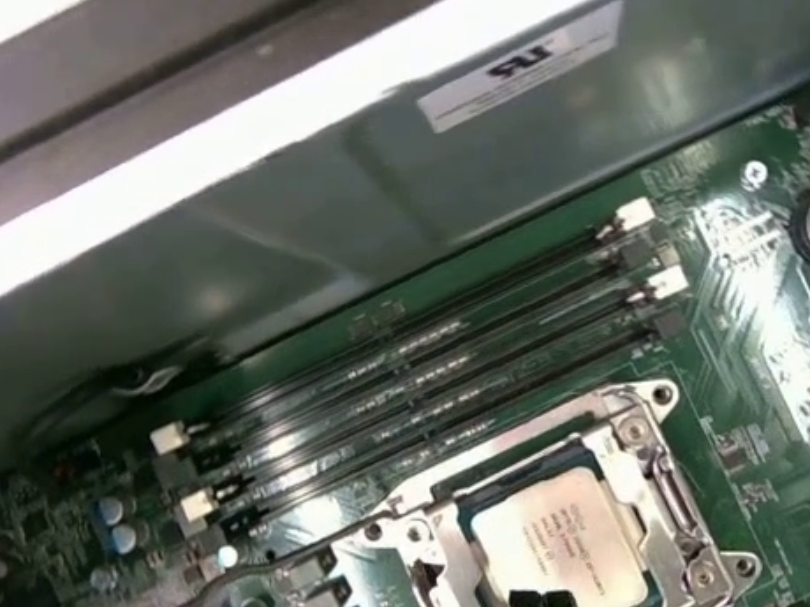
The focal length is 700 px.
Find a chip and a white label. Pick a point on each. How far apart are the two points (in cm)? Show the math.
Chip: at (555, 535), depth ~ 19.6 cm
White label: at (587, 37), depth ~ 9.8 cm
Gap across the image ~ 9.8 cm
Depth gap = 19.6 - 9.8 = 9.8 cm
Total distance = sqrt(gap across the image**2 + depth gap**2) = sqrt(9.8**2 + 9.8**2) = 13.9 cm
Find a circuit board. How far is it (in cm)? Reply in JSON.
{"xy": [798, 359], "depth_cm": 20.2}
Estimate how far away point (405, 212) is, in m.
0.15
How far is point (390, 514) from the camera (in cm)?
20.2
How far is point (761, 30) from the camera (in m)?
0.14
